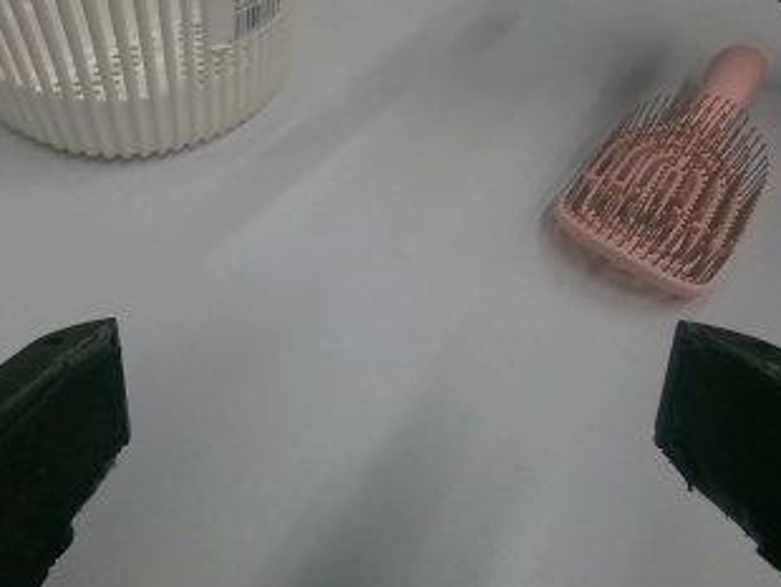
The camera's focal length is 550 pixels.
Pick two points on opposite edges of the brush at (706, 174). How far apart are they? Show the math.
Physical size ≈ 8.2 cm
Edge pixels: (625, 118), (751, 205)
Size in pixels = √((751 − 625)² + (205 − 118)²) = 153 px
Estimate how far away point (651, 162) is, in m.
0.262
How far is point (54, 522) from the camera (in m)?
0.070
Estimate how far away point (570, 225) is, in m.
0.235
